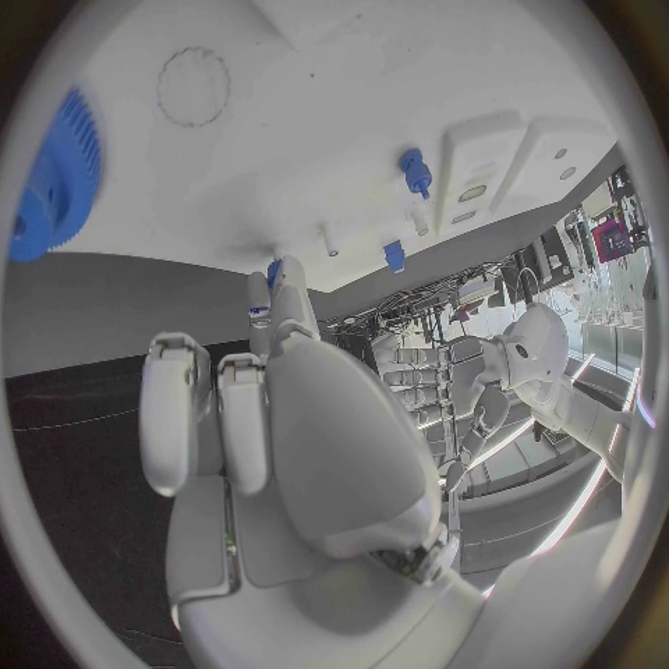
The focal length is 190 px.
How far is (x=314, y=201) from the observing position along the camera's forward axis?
99 mm

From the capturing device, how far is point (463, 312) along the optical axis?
85.3cm

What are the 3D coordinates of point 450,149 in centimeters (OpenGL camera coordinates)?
(6.5, 7.9, -6.8)

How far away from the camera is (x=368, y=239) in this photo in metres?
0.16

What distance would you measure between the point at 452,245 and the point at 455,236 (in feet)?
0.20

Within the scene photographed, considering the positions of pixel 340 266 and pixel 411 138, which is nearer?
pixel 411 138

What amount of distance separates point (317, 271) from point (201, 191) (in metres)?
0.14

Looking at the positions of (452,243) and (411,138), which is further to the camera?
(452,243)

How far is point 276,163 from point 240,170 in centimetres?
1.6

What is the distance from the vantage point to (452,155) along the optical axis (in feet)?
0.23

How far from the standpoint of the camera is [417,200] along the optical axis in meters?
0.12

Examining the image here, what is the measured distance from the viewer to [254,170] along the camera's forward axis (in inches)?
2.63

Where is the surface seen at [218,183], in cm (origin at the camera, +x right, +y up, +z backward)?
(-4.9, 5.4, -6.4)

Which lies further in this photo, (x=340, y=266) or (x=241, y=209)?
(x=340, y=266)

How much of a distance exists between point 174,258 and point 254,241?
5.4cm

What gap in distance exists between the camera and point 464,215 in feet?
0.44

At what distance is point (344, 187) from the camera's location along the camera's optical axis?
0.310 feet

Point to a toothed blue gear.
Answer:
(56, 173)
